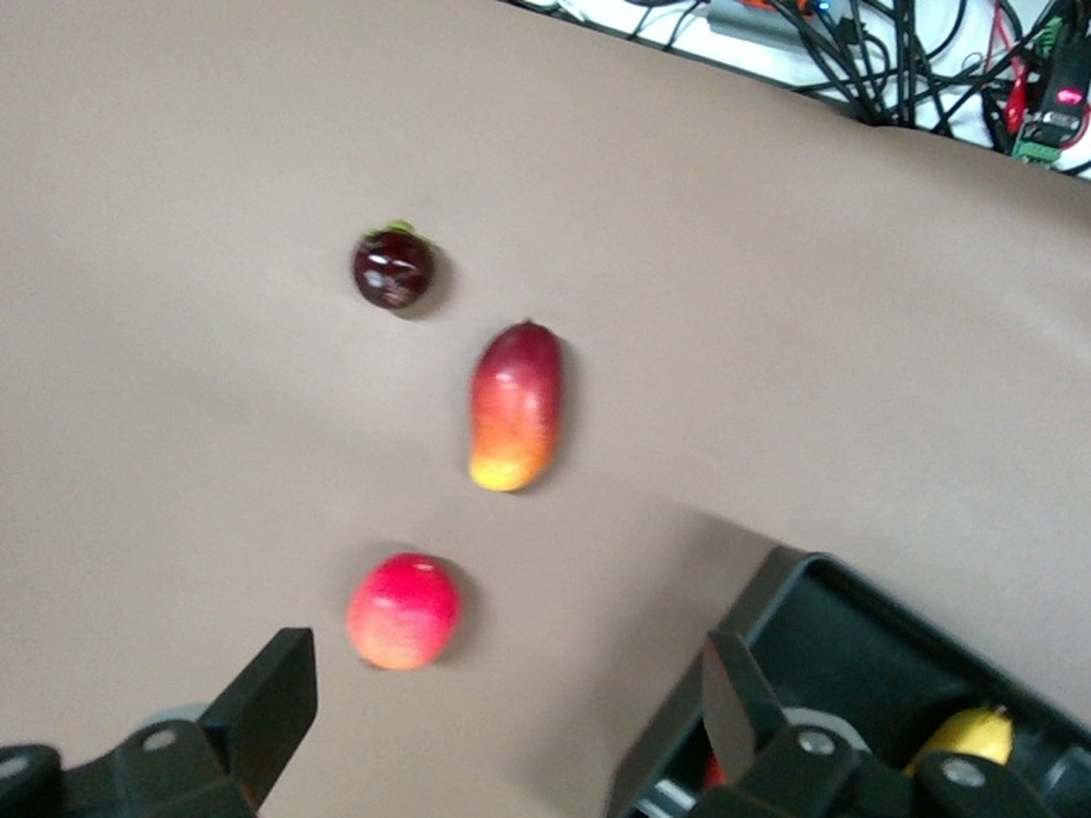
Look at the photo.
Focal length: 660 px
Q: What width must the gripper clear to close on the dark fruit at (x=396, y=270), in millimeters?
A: about 59 millimeters
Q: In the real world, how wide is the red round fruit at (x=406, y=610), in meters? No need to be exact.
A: about 0.08 meters
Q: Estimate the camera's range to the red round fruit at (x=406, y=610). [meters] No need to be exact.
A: about 0.45 meters
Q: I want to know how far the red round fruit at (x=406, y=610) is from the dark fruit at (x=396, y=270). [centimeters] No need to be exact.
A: about 24 centimeters
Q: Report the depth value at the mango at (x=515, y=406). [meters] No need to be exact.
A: about 0.45 meters
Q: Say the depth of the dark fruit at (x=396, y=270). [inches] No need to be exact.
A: about 19 inches
